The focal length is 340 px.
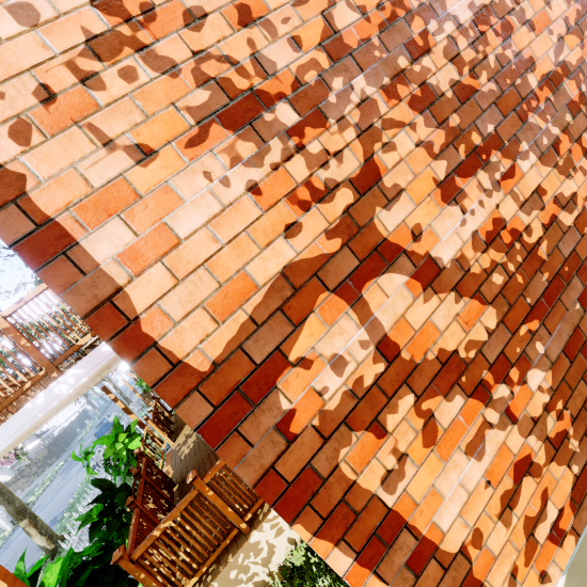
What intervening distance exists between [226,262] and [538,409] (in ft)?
6.86

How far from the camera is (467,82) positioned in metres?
2.18

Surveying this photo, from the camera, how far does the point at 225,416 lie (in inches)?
58.0

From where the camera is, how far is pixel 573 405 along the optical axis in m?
2.23

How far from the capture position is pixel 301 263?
167 cm

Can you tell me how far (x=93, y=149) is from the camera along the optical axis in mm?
1396

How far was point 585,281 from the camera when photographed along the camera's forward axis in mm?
2394

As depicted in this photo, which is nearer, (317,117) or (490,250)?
(317,117)

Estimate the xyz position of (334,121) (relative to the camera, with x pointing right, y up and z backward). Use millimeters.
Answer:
(216, 907, -1811)

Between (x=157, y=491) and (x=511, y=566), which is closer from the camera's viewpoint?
(x=511, y=566)

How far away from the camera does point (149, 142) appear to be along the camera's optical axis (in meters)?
1.48

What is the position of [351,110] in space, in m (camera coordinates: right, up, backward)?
(0.31, 0.99, -1.85)

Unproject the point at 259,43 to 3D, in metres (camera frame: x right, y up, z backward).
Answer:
(-0.17, 1.24, -1.70)

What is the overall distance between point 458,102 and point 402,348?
5.14 ft

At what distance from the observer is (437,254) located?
196 centimetres

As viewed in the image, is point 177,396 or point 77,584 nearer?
point 177,396

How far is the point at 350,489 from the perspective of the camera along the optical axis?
1.64 metres

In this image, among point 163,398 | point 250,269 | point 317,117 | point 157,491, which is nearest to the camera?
point 163,398

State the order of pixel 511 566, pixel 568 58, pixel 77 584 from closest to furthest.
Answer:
1. pixel 511 566
2. pixel 568 58
3. pixel 77 584

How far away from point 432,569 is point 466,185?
7.00 ft

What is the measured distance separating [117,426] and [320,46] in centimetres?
1079

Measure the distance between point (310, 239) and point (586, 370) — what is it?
7.00ft

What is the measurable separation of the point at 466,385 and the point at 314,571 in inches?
136
